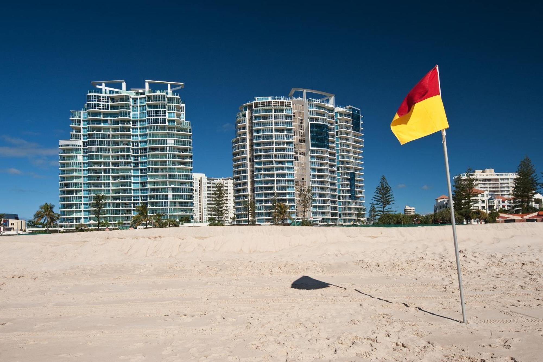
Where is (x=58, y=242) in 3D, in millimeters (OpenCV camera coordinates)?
(-15491, 4437, 25641)

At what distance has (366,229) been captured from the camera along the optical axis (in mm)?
28484

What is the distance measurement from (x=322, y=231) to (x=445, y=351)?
19.6m

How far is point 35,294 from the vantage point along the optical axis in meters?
11.5

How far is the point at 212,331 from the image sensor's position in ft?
23.6

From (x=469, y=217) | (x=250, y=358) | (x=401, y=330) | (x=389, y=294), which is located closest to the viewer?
(x=250, y=358)

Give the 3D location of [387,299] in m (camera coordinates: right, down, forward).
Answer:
(3.12, 3.20, 9.51)

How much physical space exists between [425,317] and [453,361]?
8.14 feet

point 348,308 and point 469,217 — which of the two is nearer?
point 348,308

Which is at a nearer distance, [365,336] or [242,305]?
[365,336]

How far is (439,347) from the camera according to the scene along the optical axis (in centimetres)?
599

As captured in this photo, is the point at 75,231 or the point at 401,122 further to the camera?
the point at 75,231

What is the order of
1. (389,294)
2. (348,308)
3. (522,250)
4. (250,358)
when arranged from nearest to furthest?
(250,358) < (348,308) < (389,294) < (522,250)

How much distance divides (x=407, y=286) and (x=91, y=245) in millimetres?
18881

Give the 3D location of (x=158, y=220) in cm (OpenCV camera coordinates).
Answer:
(-2066, 724, 6450)

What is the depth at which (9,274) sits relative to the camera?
49.7 feet

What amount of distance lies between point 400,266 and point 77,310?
1154cm

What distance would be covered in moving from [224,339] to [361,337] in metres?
2.57

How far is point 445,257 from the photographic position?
1546 cm

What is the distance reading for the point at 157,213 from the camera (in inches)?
2901

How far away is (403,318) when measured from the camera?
773 cm

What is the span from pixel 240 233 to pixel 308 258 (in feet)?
31.1

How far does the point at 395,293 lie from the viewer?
10.2 meters
